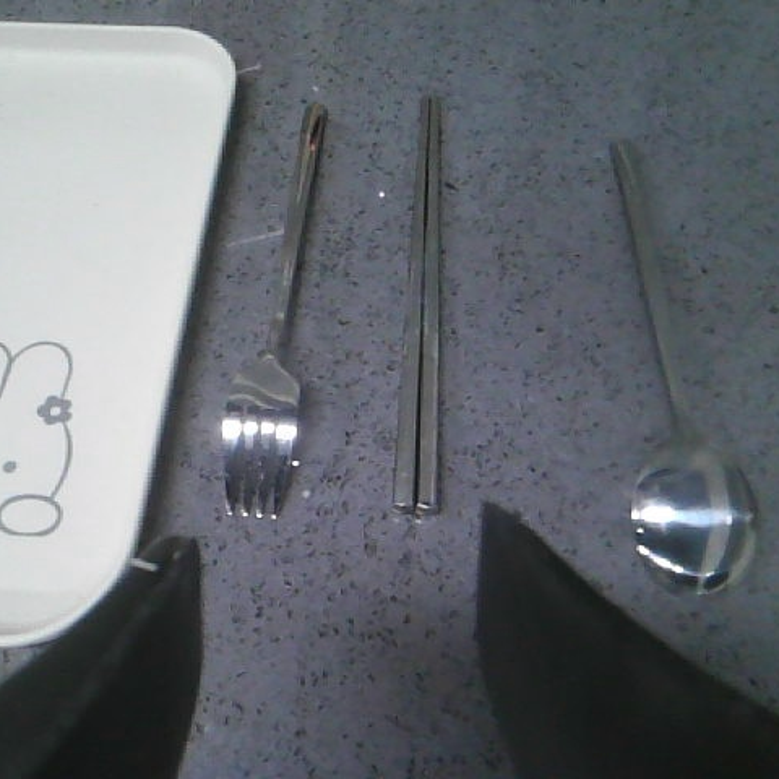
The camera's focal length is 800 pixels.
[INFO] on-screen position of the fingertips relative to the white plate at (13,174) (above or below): below
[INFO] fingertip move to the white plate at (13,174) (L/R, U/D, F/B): left 0.13 m, up 0.03 m, forward 0.24 m
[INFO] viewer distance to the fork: 0.27 m
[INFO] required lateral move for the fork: left
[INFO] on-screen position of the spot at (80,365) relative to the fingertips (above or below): above
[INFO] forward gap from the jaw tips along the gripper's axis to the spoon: 0.12 m
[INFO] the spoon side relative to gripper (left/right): right
